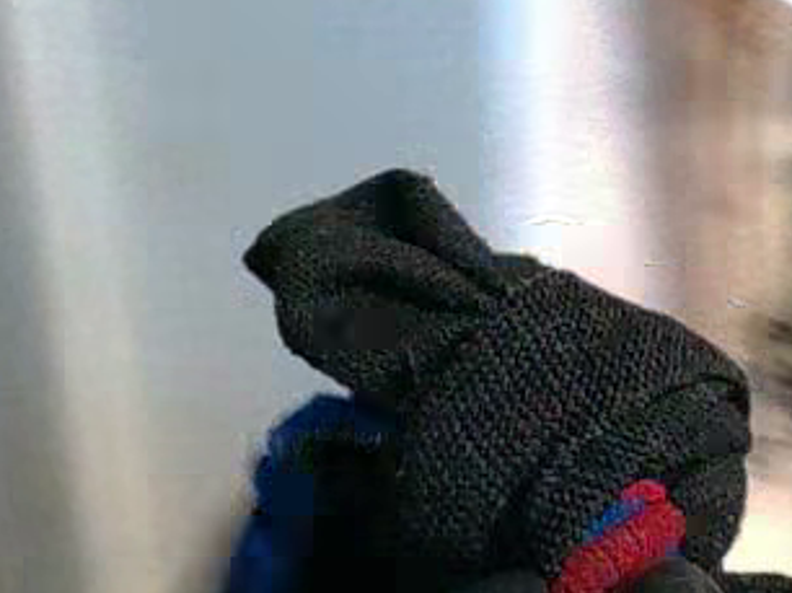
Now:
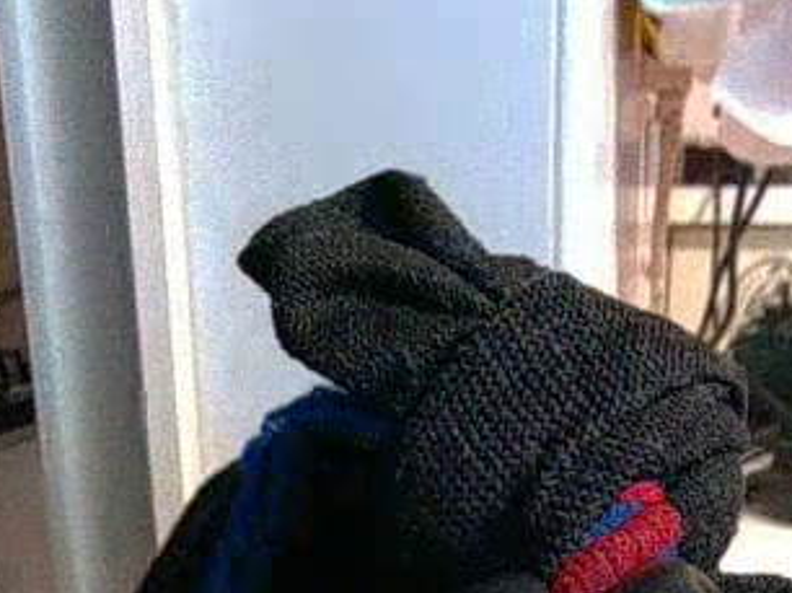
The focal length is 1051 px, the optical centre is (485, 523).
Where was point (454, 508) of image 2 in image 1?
moved
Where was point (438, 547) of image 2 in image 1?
on the gripper
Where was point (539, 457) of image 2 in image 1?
moved
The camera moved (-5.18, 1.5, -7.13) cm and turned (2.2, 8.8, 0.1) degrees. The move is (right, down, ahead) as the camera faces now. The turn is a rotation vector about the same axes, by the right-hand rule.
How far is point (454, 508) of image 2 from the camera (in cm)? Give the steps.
Same point in image 1: it moved, so can't triangulate
Depth by eye: about 9.5 cm
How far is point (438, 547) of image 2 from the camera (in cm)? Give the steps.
Same point in image 1: it moves with the camera, so can't triangulate
Depth by eye: about 9.7 cm
